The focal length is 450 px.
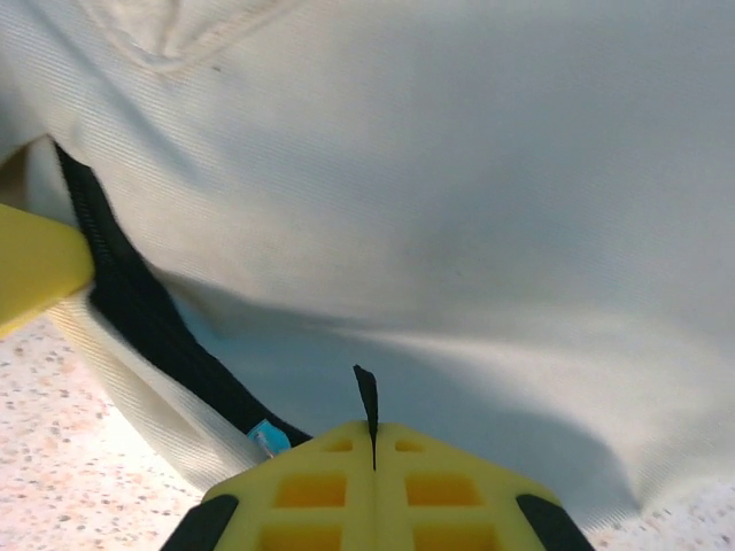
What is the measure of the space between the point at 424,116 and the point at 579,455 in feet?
0.496

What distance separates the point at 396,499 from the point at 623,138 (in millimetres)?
157

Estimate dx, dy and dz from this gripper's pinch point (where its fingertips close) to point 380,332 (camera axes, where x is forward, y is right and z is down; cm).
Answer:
(8.2, 0.3, -1.4)

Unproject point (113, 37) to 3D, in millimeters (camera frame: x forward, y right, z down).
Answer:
(143, -83, -78)

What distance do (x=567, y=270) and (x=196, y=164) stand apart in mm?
140

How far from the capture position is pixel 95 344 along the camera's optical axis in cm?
14.7

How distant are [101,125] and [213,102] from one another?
1.45 inches

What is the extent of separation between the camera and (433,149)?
0.519 ft

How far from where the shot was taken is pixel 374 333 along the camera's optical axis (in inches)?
6.89

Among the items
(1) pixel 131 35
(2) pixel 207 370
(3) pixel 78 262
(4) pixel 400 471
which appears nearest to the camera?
(4) pixel 400 471

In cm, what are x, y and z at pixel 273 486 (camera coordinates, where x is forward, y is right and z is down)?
(6.8, -1.4, 3.1)

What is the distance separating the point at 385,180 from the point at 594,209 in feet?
0.259

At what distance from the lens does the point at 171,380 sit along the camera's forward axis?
0.152 metres

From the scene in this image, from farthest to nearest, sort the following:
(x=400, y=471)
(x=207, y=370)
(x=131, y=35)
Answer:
(x=207, y=370) → (x=131, y=35) → (x=400, y=471)

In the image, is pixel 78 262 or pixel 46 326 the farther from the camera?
pixel 46 326

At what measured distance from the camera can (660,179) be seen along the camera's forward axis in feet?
0.545

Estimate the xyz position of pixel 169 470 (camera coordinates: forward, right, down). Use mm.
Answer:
(195, -88, 83)

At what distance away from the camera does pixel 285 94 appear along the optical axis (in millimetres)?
152

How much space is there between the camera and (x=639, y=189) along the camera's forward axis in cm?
16.6

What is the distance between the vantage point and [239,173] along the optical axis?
0.154m

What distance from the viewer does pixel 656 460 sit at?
188 millimetres

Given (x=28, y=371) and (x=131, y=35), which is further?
(x=28, y=371)

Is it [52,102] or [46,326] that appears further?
[46,326]

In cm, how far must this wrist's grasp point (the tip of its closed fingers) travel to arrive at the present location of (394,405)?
8.9

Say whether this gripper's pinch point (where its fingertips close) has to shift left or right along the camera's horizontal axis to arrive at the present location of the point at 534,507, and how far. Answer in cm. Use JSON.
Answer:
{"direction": "right", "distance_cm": 2.1}

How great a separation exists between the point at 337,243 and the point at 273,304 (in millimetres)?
33

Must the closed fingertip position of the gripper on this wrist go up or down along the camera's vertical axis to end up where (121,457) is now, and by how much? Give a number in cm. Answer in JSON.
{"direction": "down", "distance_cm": 4.3}
